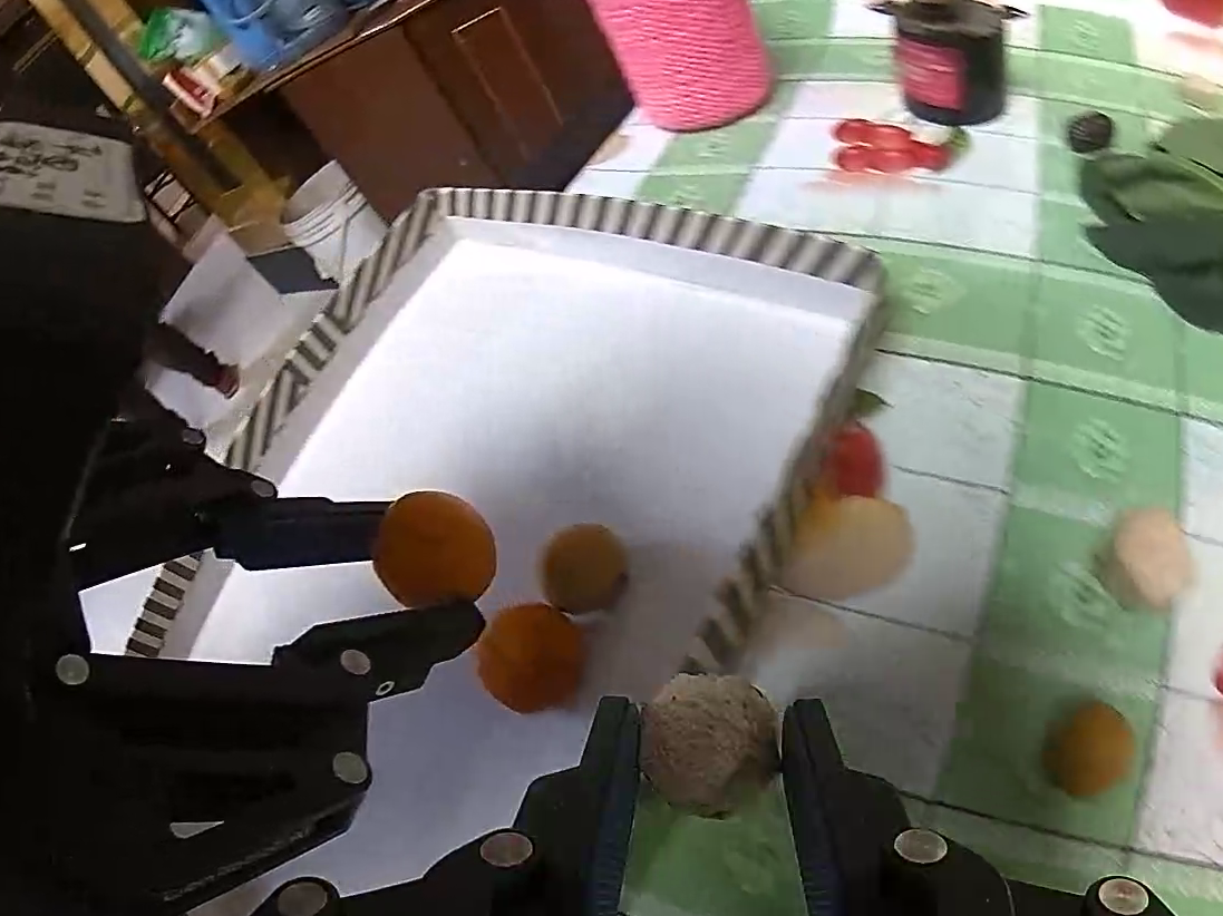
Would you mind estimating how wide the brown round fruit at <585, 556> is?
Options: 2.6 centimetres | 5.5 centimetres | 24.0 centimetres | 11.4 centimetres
2.6 centimetres
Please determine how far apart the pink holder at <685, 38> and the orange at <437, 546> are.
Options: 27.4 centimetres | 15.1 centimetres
27.4 centimetres
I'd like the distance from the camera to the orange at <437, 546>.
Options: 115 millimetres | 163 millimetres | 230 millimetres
163 millimetres
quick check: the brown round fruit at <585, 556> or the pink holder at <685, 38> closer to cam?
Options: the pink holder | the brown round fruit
the brown round fruit
